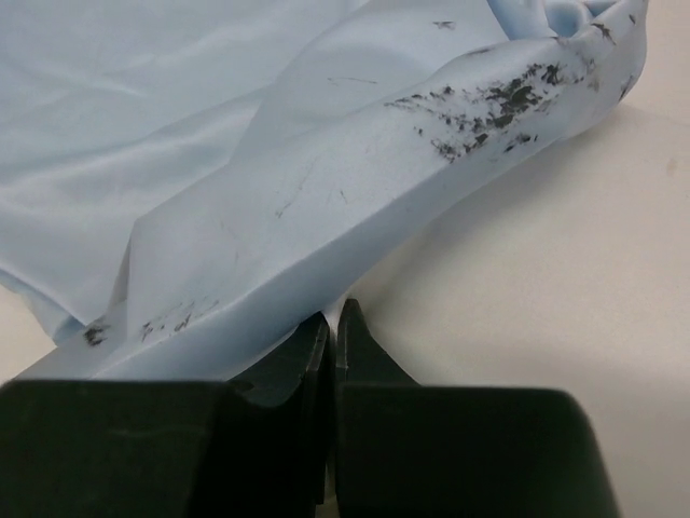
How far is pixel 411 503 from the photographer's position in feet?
0.094

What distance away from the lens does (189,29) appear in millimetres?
380

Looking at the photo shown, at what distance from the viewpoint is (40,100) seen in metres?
0.374

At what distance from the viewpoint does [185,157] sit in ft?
1.031

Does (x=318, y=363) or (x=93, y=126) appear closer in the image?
(x=318, y=363)

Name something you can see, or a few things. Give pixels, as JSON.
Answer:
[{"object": "dark-smudged blue cloth", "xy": [323, 183]}]

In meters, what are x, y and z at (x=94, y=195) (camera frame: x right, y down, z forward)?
(-0.202, -0.047, 0.326)

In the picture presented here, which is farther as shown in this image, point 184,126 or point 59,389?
point 184,126

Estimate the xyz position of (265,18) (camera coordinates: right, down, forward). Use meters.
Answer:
(-0.077, -0.206, 0.365)

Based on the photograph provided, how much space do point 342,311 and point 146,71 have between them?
35.0cm

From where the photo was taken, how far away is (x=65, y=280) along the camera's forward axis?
1.016 feet

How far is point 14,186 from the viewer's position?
348 mm

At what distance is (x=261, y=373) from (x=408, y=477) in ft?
0.193

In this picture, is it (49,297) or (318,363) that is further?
(49,297)

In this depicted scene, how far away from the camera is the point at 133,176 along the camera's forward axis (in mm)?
320

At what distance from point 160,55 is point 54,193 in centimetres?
15.0

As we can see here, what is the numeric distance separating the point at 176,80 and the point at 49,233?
6.41 inches

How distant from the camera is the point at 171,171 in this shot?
1.031 ft
